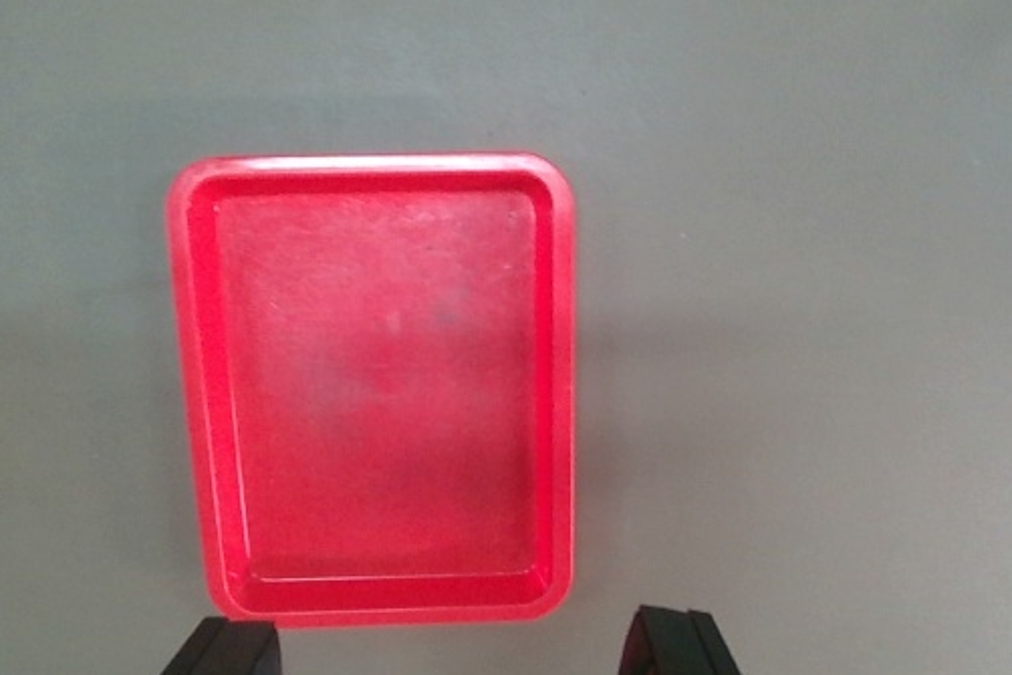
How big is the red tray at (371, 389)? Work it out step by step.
Real size ≈ 33.1 cm
Opposite edges: (370, 155), (379, 622)
Apparent size = √((379 − 370)² + (622 − 155)²) = 467 px
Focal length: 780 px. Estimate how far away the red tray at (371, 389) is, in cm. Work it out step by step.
Depth = focal length × real size ÷ apparent size = 780 × 33.1 ÷ 467 = 55.3 cm
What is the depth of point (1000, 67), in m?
0.527
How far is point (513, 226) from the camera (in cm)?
53.7
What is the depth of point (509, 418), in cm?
56.8
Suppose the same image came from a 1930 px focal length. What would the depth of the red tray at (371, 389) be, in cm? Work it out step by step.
Depth = focal length × real size ÷ apparent size = 1930 × 33.1 ÷ 467 = 136.8 cm
